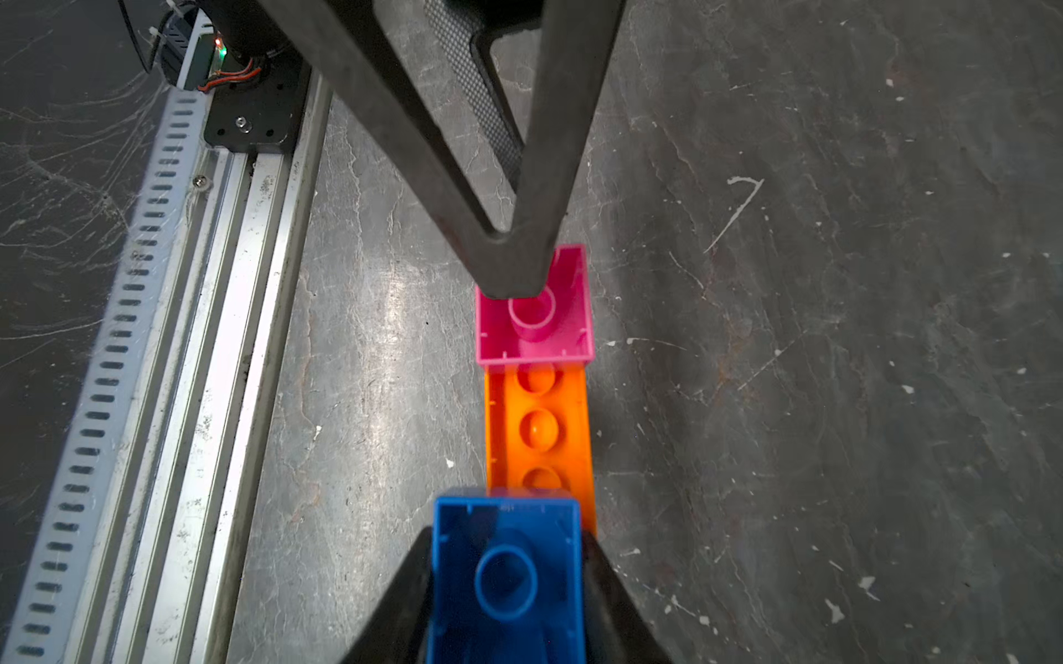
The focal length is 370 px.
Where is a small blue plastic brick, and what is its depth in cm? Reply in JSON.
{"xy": [507, 554], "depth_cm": 8.4}
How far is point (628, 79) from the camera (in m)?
0.29
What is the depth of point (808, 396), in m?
0.24
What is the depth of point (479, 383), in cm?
25.0
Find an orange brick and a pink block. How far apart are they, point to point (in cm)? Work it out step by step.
Orange brick: pixel (537, 397), depth ≈ 11.0 cm
Pink block: pixel (540, 328), depth ≈ 10.0 cm
Gap across the image ≈ 1.9 cm
Depth gap = 11.0 - 10.0 = 1.0 cm
Total distance = √(gap across the image² + depth gap²) = √(1.9² + 1.0²) = 2.1 cm
